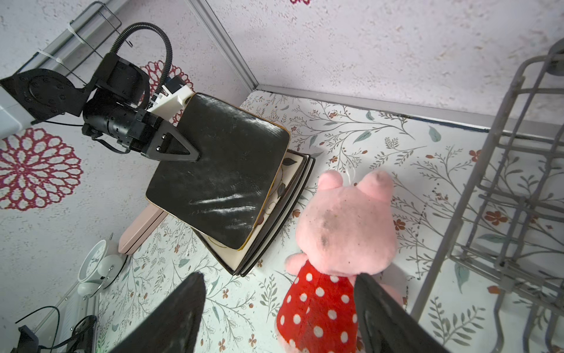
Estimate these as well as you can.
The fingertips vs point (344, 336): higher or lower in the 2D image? higher
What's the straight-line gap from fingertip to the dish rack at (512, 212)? 26.6 cm
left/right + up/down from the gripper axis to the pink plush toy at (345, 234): 6.9 cm to the right / 5.7 cm down
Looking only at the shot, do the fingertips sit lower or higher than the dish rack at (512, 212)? lower
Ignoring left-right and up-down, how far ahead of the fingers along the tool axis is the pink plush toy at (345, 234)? 9.1 cm
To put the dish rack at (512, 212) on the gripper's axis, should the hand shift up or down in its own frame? down
